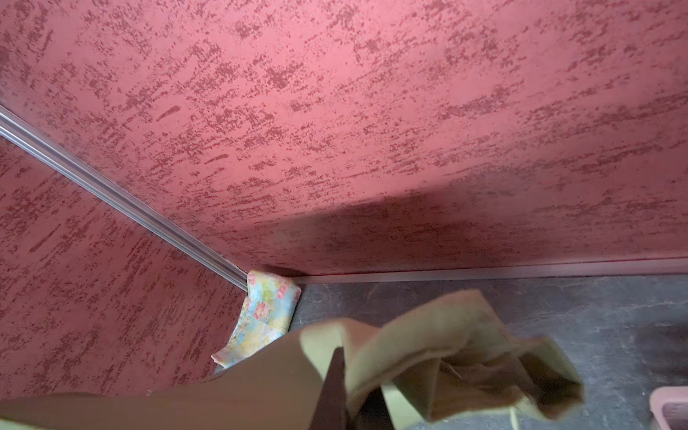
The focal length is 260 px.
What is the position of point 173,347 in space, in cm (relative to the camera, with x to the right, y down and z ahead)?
(-44.4, 32.1, 69.1)

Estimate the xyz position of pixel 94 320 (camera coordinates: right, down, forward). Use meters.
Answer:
(-0.537, 0.212, 0.572)

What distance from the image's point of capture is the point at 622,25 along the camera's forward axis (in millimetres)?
207

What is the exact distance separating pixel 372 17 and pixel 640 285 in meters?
0.491

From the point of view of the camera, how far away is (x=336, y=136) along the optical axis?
347 mm

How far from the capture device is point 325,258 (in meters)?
0.625

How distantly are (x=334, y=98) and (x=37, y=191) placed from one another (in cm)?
64.5

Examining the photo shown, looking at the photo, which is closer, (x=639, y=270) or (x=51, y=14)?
(x=51, y=14)

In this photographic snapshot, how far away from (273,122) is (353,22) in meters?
0.159

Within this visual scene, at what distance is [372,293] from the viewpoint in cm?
58.9

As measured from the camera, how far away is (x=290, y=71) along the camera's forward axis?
29.5 centimetres

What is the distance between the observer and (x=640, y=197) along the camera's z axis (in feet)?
1.035

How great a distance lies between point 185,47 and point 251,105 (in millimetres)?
87

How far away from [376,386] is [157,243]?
2.614 feet

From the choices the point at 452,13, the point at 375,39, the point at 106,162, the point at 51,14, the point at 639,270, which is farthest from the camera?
the point at 106,162

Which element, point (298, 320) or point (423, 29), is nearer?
point (423, 29)

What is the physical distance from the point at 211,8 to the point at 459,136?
11.55 inches

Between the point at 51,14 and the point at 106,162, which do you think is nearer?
the point at 51,14

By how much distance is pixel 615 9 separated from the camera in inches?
7.93

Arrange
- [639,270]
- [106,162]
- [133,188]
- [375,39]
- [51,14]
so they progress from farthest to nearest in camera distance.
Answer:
[133,188]
[106,162]
[639,270]
[51,14]
[375,39]

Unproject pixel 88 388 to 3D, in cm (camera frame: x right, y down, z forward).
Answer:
(-52.9, 33.6, 55.0)

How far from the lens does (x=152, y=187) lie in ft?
1.864

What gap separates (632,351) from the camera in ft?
1.111
